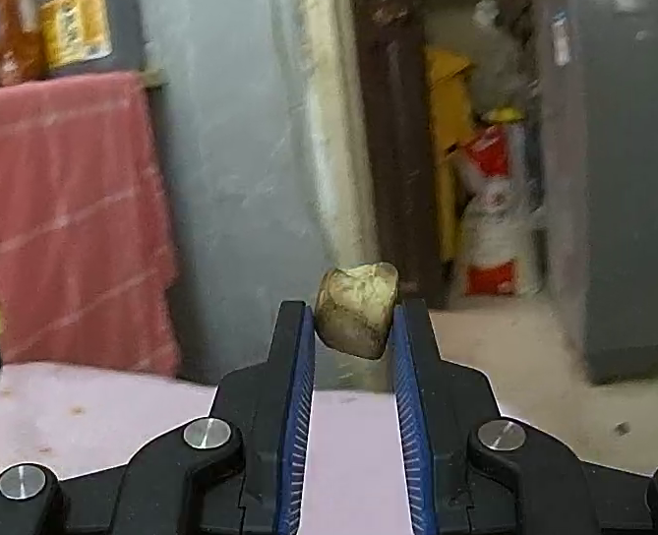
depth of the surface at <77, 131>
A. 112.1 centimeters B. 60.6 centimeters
B. 60.6 centimeters

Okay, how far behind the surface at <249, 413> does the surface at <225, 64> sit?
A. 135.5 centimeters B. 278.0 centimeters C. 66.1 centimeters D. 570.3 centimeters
C. 66.1 centimeters

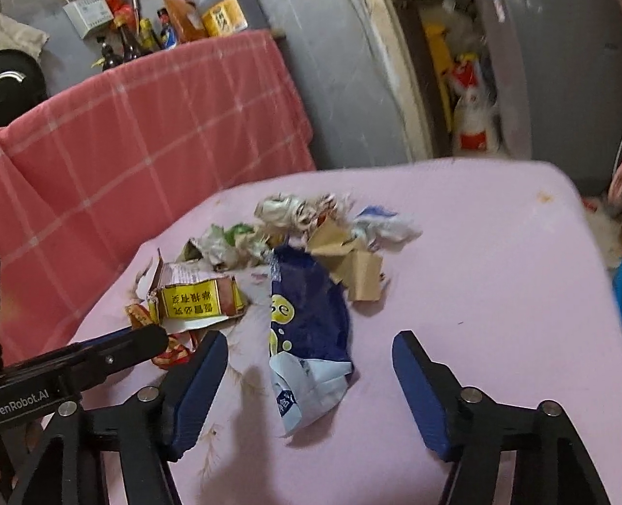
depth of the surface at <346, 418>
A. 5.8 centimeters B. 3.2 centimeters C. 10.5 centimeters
C. 10.5 centimeters

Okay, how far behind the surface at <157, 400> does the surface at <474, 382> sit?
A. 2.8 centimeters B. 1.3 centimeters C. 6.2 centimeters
A. 2.8 centimeters

